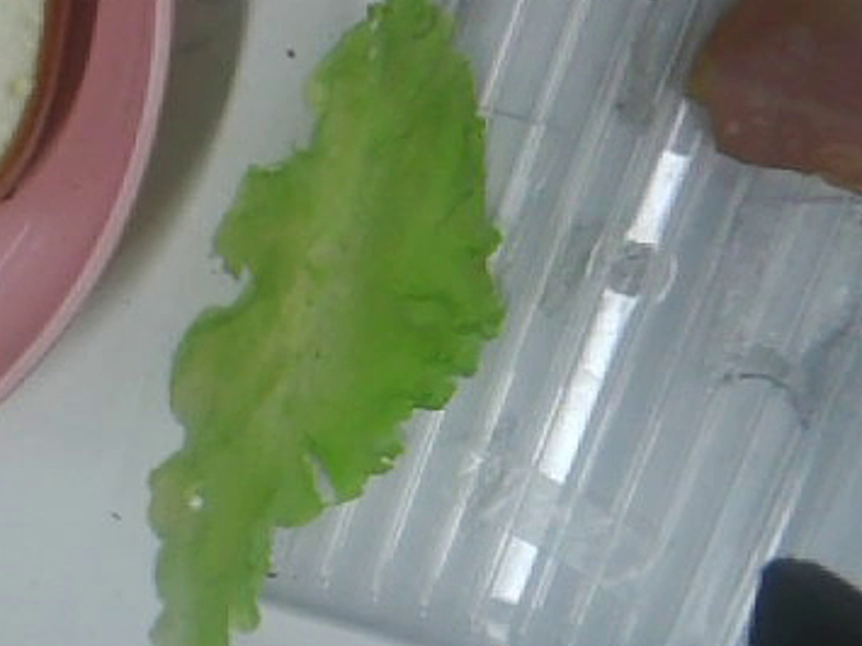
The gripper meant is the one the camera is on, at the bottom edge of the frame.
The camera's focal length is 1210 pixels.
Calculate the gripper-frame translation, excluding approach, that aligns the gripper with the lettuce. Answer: 0.2 inches right / 0.6 inches up
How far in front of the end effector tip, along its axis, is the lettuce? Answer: 3.5 inches
